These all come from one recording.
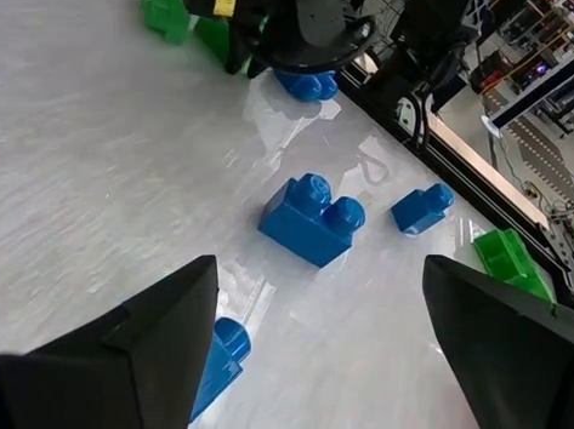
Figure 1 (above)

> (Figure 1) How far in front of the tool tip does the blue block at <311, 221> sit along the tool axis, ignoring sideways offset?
About 169 millimetres.
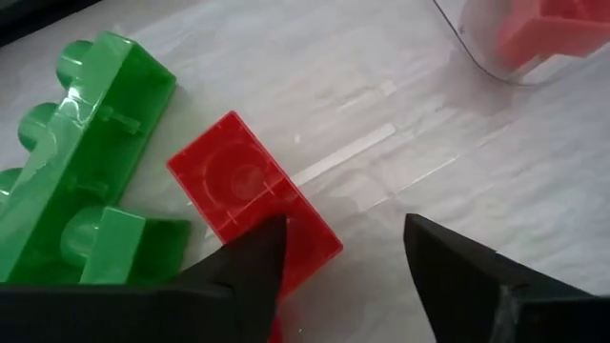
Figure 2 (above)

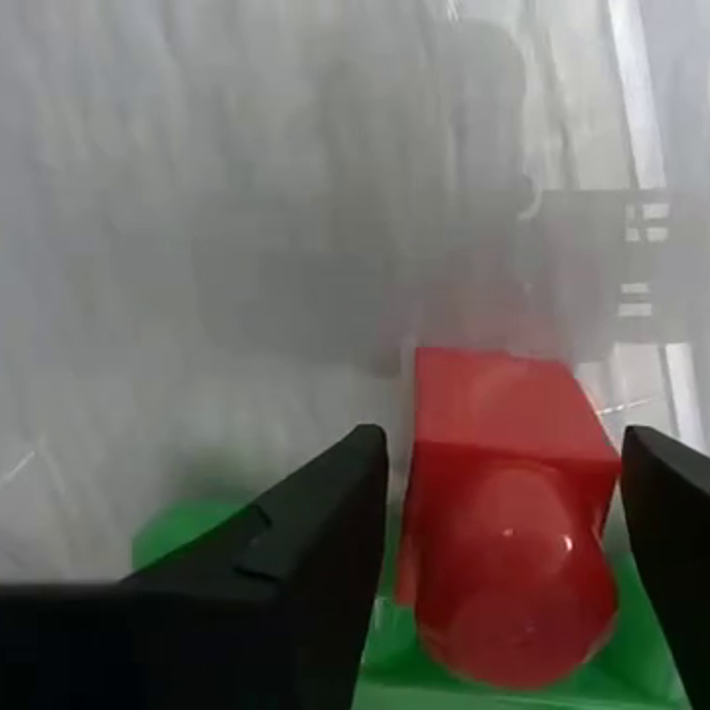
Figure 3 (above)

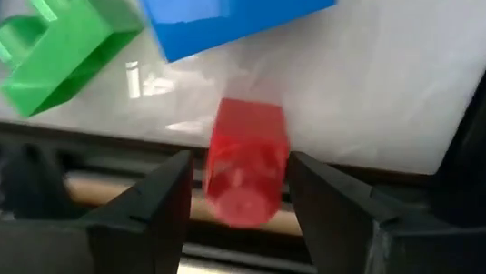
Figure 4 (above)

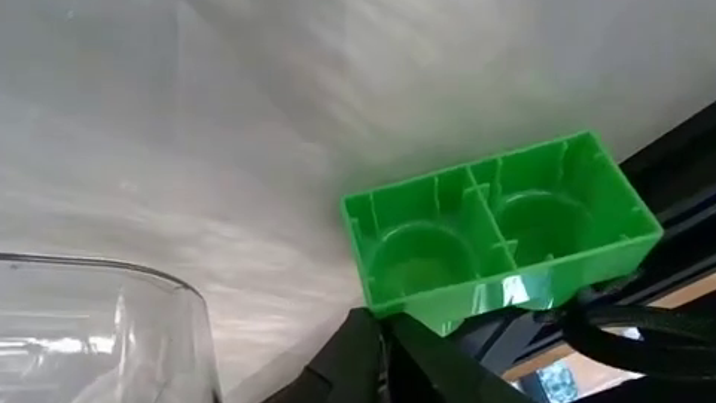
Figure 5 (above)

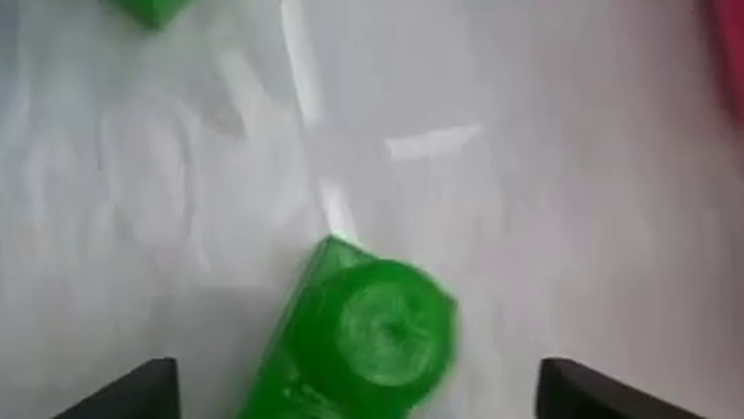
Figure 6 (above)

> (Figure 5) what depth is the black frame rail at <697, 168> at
About 112 millimetres.
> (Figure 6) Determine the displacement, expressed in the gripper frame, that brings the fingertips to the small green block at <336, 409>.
Left 3 millimetres / down 8 millimetres / forward 9 millimetres.
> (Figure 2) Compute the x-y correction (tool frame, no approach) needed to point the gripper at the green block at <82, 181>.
Left 103 millimetres / up 9 millimetres.
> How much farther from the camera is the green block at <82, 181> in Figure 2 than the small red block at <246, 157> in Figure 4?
30 millimetres.
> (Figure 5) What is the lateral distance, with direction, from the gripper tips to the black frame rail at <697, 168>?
Right 74 millimetres.
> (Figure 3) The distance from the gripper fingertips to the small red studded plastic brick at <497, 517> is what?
About 22 millimetres.
